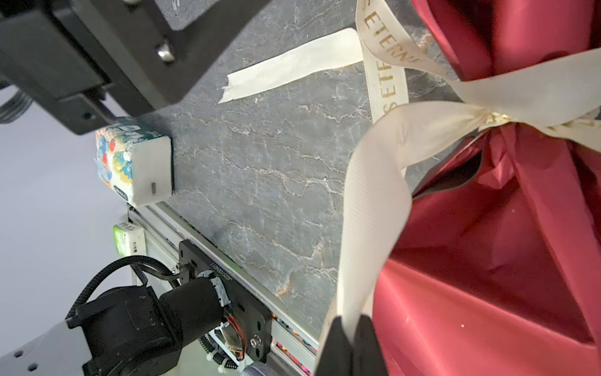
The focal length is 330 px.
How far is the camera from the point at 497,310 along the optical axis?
13.0 cm

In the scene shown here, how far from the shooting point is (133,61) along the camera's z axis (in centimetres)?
11.3

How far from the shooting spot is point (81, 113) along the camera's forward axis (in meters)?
0.12

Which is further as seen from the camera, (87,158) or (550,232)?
(87,158)

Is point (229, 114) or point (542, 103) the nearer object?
point (542, 103)

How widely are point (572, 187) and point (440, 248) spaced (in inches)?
2.83

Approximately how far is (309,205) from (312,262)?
5.3cm

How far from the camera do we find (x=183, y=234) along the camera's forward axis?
1.765ft

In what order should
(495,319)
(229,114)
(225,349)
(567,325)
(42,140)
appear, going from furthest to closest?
(42,140), (225,349), (229,114), (495,319), (567,325)

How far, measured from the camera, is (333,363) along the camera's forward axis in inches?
3.03

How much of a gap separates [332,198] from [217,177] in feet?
0.62

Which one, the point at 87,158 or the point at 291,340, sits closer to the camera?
the point at 291,340

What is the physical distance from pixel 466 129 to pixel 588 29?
0.06 m

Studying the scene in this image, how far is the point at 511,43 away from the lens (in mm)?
110

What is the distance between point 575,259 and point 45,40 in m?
0.18

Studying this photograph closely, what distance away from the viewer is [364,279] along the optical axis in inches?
3.59

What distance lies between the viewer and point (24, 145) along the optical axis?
1.802 ft

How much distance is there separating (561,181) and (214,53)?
141 millimetres

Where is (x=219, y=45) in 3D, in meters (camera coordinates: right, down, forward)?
(-0.030, -0.052, 0.128)

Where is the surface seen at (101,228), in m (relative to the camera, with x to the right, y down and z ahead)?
(-0.351, 0.061, 0.674)

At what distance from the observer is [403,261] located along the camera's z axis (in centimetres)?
17.4

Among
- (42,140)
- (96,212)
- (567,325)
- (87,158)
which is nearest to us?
(567,325)

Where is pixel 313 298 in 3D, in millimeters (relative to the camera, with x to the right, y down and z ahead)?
(15, 98, 339)
